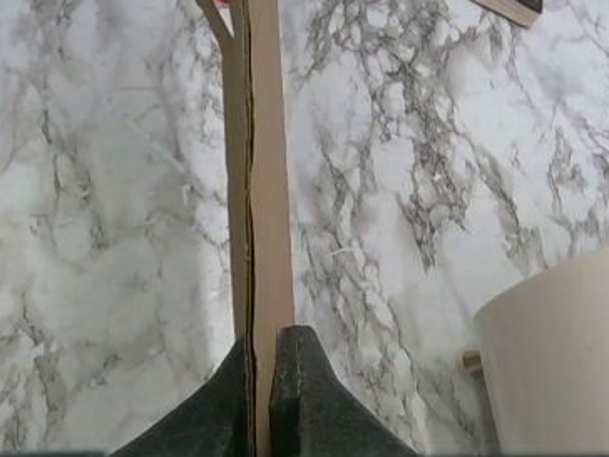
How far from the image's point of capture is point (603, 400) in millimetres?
336

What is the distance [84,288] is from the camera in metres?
0.48

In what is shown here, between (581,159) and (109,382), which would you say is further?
(581,159)

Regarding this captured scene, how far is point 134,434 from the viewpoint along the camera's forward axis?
1.483 feet

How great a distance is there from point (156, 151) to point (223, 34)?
0.415 ft

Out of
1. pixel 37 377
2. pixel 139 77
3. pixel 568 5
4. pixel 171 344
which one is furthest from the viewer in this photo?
pixel 568 5

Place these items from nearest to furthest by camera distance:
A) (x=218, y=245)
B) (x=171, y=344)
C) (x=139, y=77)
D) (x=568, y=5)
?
1. (x=171, y=344)
2. (x=218, y=245)
3. (x=139, y=77)
4. (x=568, y=5)

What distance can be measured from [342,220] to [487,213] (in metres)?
0.14

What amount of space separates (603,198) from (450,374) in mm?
246

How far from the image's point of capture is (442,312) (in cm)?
54.4

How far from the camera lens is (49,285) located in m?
0.48

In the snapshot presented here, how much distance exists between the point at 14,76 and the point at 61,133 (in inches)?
2.46

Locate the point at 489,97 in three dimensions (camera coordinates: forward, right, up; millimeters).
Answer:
(640, 179, 126)

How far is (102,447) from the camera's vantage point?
17.51 inches

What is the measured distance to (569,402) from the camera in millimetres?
352

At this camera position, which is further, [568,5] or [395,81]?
[568,5]

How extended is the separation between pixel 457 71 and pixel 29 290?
1.423 feet

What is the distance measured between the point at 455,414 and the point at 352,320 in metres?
0.11

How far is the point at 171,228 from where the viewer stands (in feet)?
1.69

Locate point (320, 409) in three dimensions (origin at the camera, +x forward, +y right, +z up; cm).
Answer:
(9.3, 0.2, -2.6)

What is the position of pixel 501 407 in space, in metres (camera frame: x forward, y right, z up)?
(0.423, 0.128, -0.117)

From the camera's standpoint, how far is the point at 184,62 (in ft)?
1.88

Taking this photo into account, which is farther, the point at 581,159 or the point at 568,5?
the point at 568,5
